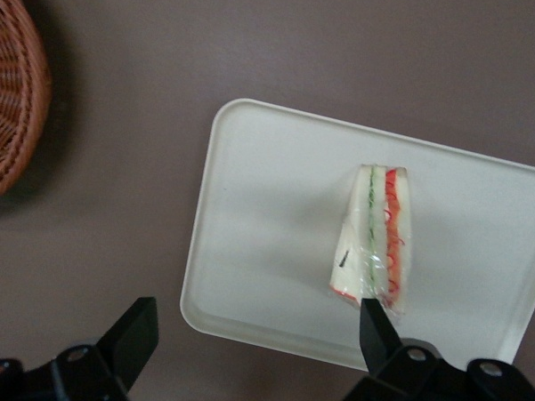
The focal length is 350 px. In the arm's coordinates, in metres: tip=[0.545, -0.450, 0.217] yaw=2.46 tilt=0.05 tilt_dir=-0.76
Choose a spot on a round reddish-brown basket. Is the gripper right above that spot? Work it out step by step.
Round reddish-brown basket: at (24, 72)
Where the gripper would land: (285, 209)
Error right in the image ≈ -0.227 m
Error up in the image ≈ 0.135 m
Image right, in the arm's axes = (cos(yaw), sin(yaw)) = (cos(2.46), sin(2.46)) = (-0.777, 0.630)
Image up, in the arm's axes = (-sin(yaw), cos(yaw)) = (-0.630, -0.777)
Move = error right × image right + error up × image up = -0.227 × (-0.777, 0.630) + 0.135 × (-0.630, -0.777) = (0.091, -0.248) m
Target = tip + move = (0.545, -0.450) + (0.091, -0.248) = (0.636, -0.698) m
Distance to move = √(0.091² + (-0.248)²) = 0.264 m
Lined up (within 0.02 m)? 0.264 ≥ 0.02, so no
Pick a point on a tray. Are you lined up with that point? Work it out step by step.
Tray: at (491, 216)
Where the gripper would land: (285, 209)
Error right in the image ≈ 0.217 m
Error up in the image ≈ -0.007 m
Image right, in the arm's axes = (cos(yaw), sin(yaw)) = (cos(2.46), sin(2.46)) = (-0.777, 0.630)
Image up, in the arm's axes = (-sin(yaw), cos(yaw)) = (-0.630, -0.777)
Move = error right × image right + error up × image up = 0.217 × (-0.777, 0.630) + (-0.007) × (-0.630, -0.777) = (-0.164, 0.142) m
Target = tip + move = (0.545, -0.450) + (-0.164, 0.142) = (0.381, -0.308) m
Distance to move = √((-0.164)² + 0.142²) = 0.217 m
Lined up (within 0.02 m)? 0.217 ≥ 0.02, so no
